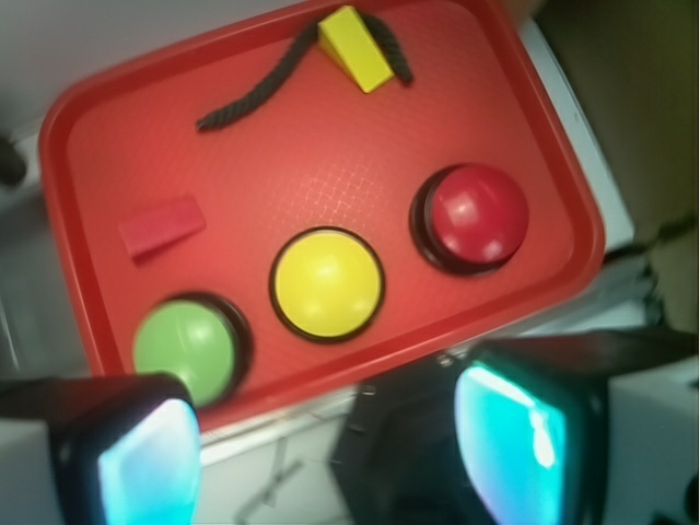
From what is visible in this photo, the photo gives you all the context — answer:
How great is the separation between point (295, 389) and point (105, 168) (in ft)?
0.779

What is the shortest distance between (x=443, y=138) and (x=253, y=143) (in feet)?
0.511

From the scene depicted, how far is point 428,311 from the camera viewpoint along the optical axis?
0.929ft

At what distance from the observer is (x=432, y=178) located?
0.273 m

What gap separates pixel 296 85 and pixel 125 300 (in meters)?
0.223

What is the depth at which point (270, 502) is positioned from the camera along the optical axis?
268 millimetres

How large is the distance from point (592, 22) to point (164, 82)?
1.182 ft

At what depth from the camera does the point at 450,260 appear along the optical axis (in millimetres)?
269

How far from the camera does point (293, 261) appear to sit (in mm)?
250

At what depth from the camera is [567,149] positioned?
285 millimetres

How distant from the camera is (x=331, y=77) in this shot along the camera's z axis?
296 millimetres

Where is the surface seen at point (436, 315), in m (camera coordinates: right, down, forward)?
(0.082, 0.038, 0.283)

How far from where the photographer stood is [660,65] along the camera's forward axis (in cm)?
22.8

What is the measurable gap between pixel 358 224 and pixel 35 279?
273 mm

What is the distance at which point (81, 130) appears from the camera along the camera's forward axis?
0.962 feet

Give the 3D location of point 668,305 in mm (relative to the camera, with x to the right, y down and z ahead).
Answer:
(291, 33, 285)

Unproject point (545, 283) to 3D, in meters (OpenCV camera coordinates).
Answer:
(0.172, 0.013, 0.285)

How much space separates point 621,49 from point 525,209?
152mm
